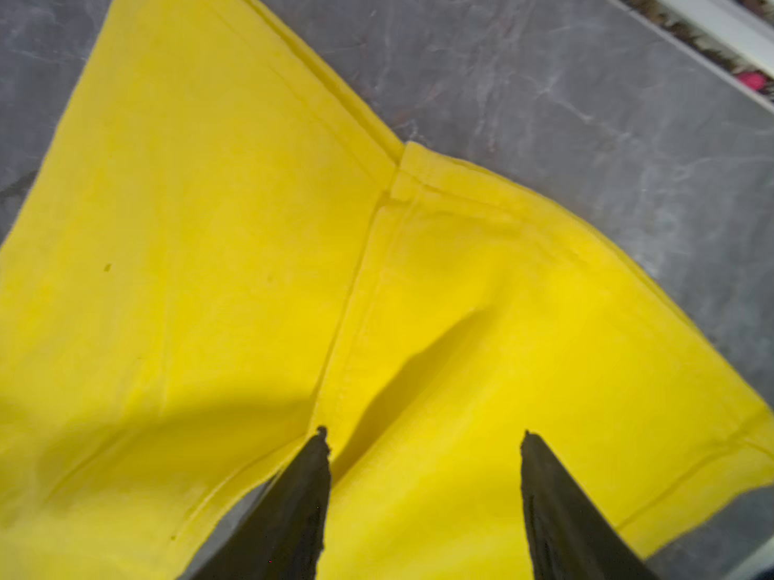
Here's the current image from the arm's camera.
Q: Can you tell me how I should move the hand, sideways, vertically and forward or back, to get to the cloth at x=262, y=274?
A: 81 mm to the left, 0 mm up and 96 mm forward from the fingertips.
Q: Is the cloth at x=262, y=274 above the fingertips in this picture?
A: Yes.
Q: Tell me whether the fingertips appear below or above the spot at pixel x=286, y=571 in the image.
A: The fingertips appear above the spot at pixel x=286, y=571 in the image.
